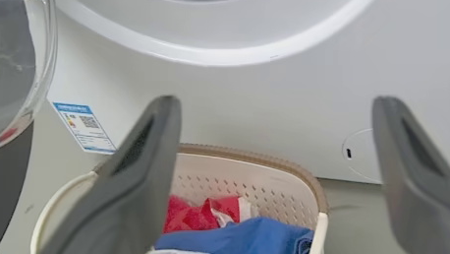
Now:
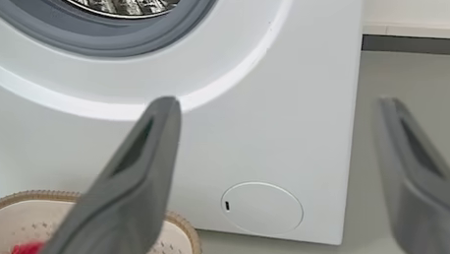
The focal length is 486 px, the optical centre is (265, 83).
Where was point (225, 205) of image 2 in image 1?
[347, 152]
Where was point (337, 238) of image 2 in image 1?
out of view
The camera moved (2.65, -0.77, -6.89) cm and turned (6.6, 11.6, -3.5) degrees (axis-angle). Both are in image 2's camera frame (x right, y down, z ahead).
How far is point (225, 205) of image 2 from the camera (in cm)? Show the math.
Match in image 1: (347, 152)
Lens distortion: small
With the camera's turn undone = (347, 152) rotated by (-6.6, -11.6, 3.5) degrees = (242, 211)
Parallax in x = 242 - 225 = 17 px
Pixels from centre = 242 - 265 = -23 px
Depth = (focal length * move right - pixels from centre * move ahead) / parallax = (486 * 2.65 - (-23) * (-6.89)) / 17 = (1287.9 - 158.47) / 17 = 1129.43 / 17 = 66.4 cm
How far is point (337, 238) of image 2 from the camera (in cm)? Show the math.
Match in image 1: out of view, so can't triangulate
Estimated depth ≈ 68.2 cm
